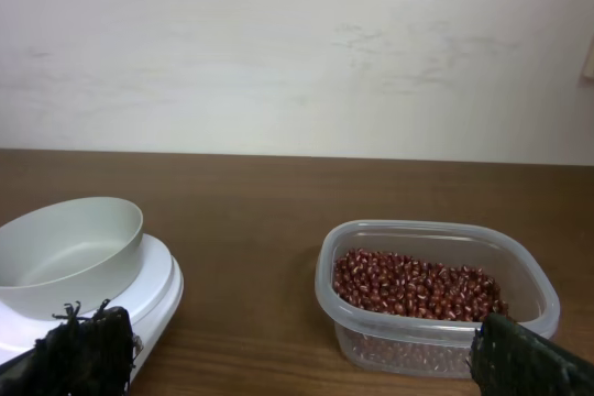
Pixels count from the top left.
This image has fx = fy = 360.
How far is it, along the gripper's heading, from the fingertips to the scale at (1,333) in millimetres? Answer: 124 mm
In the gripper's frame of reference, is the scale at (1,333) up or down from the jaws' axis, and how much in millimetres? Answer: 130 mm down
What about the bowl at (55,260), within 550 mm of the jaw tips? Answer: Yes
Relative to the TCP, is the scale at (1,333) off to the right? Answer: No
